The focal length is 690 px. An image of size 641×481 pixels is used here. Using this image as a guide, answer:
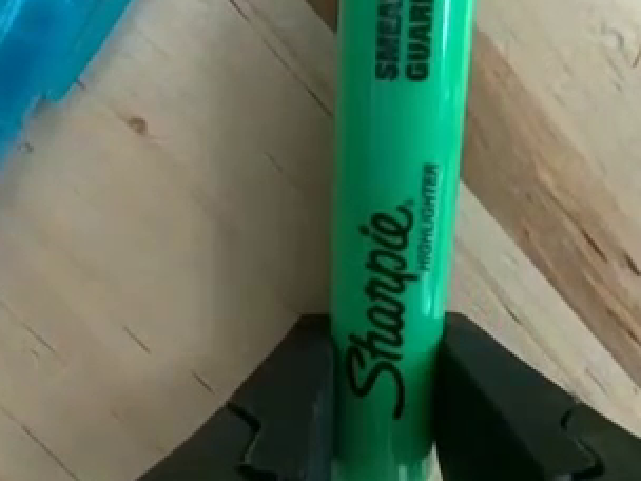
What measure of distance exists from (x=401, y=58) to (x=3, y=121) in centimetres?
5.0

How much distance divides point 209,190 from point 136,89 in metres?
0.02

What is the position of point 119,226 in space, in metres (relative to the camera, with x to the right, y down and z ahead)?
(-0.028, -0.002, 0.096)

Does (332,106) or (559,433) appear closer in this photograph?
(559,433)

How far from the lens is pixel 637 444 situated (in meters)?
0.07

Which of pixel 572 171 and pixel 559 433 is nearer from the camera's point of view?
pixel 559 433

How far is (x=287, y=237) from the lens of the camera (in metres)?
0.10

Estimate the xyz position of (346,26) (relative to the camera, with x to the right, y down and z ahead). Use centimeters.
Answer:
(0.3, -2.6, 8.3)

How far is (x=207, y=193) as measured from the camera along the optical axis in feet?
0.32

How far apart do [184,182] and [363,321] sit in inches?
1.24

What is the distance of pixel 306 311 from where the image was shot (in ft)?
0.34

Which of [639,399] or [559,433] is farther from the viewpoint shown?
[639,399]

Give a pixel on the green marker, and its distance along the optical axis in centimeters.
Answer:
(403, 163), 8.5 centimeters

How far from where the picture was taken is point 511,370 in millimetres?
84

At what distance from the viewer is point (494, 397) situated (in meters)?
0.08

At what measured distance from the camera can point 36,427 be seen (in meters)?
0.10

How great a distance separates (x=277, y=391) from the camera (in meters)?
0.08
